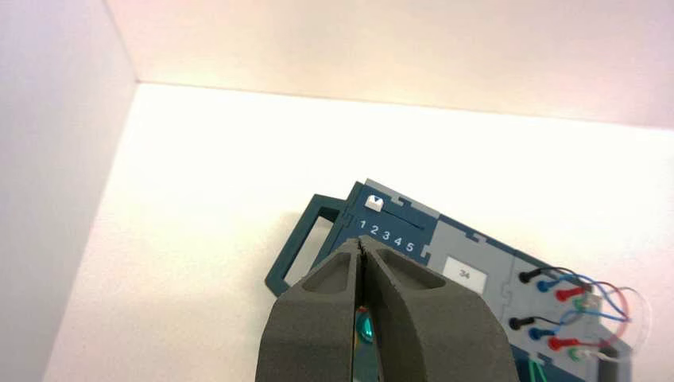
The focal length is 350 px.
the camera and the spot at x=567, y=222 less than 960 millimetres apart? Yes.
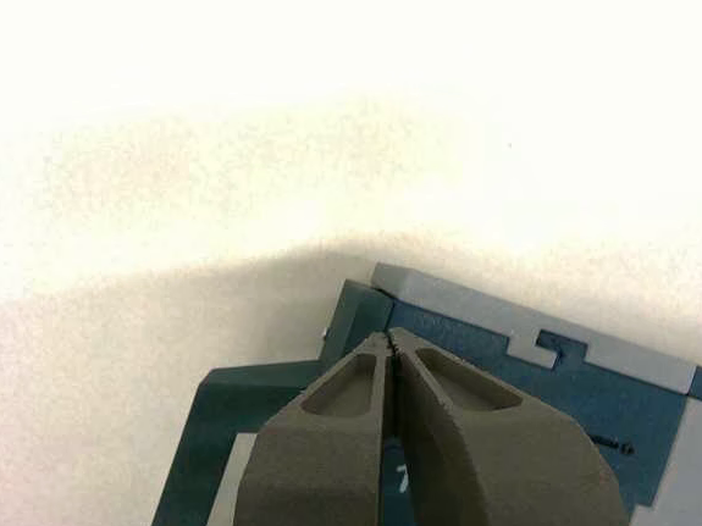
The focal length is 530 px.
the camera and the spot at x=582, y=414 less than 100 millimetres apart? No.
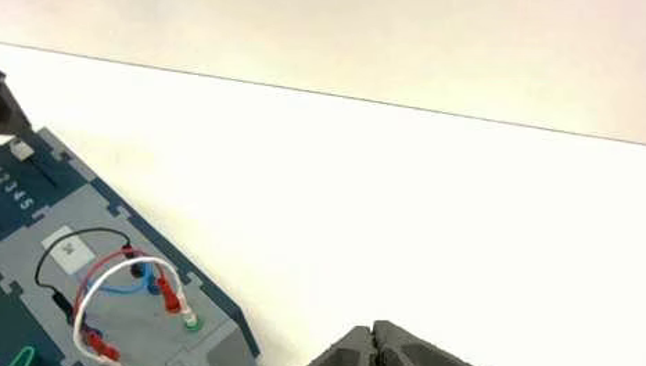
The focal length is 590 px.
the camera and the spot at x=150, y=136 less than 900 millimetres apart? Yes.
